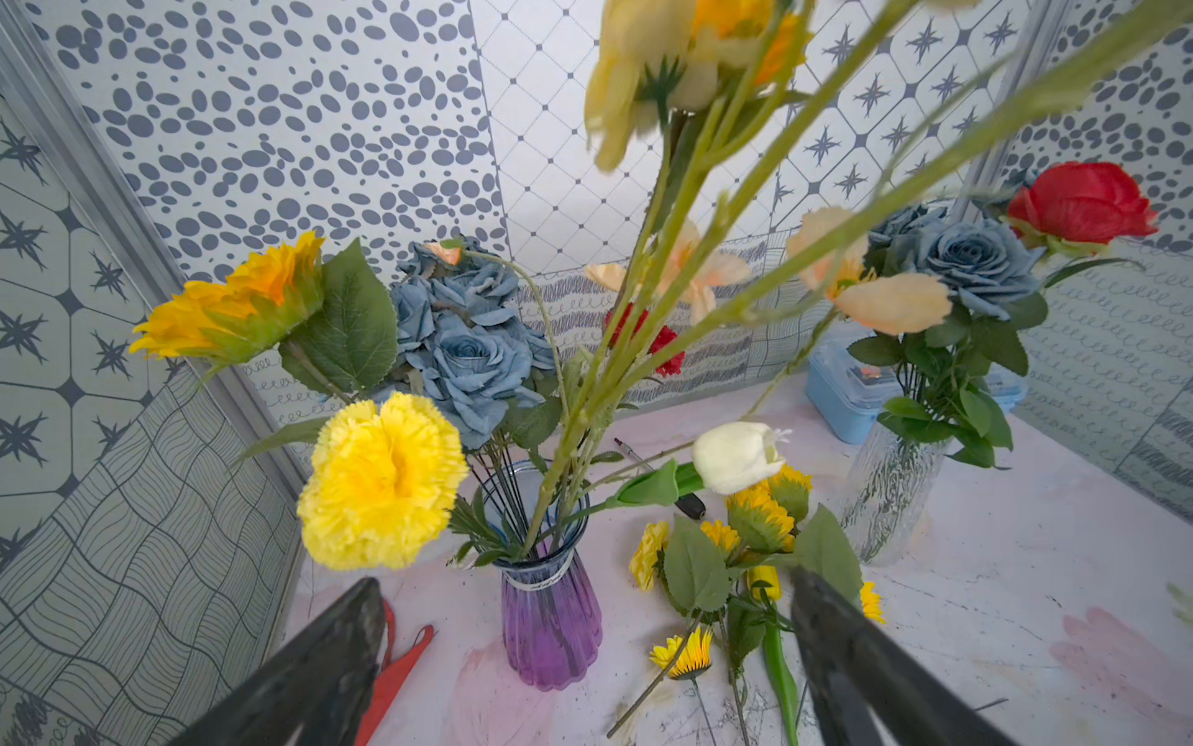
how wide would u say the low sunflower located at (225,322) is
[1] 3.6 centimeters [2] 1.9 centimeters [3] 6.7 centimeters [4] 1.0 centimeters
1

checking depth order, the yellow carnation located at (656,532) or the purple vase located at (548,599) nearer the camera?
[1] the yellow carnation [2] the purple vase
2

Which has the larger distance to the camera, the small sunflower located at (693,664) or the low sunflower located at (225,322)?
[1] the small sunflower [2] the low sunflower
1

